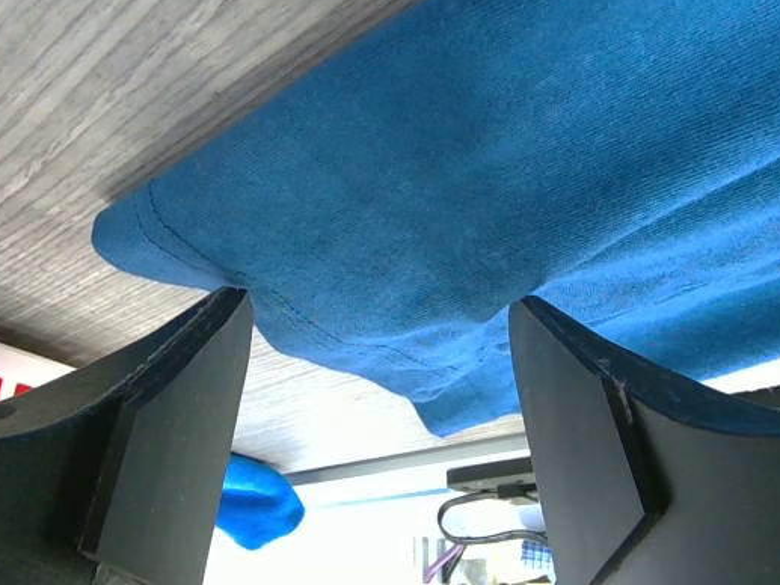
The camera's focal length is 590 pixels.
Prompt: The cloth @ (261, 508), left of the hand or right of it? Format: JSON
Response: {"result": "left"}

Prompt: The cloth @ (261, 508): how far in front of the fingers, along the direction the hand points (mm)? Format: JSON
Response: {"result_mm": 21}

